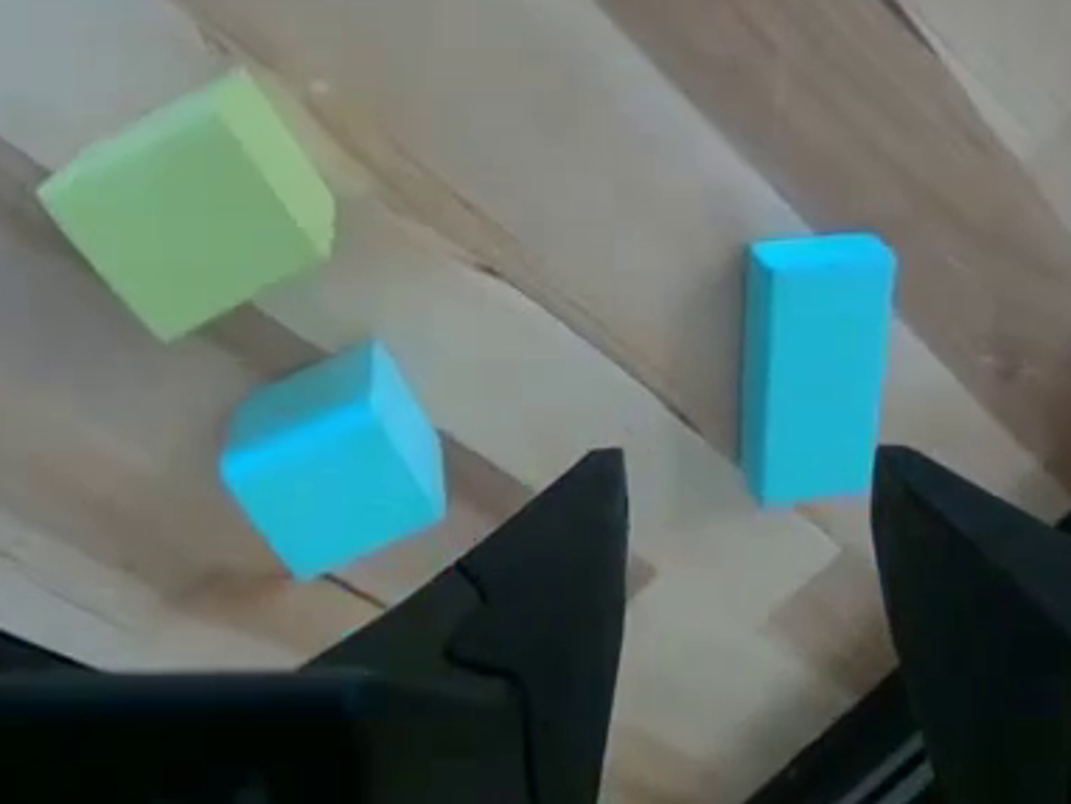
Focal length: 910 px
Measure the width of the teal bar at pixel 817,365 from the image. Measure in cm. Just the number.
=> 3.2
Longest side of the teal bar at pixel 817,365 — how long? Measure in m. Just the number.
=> 0.063
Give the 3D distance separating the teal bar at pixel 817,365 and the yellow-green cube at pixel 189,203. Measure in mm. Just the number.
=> 125
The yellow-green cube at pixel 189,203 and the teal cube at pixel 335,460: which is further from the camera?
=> teal cube
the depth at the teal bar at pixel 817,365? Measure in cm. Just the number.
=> 19.9
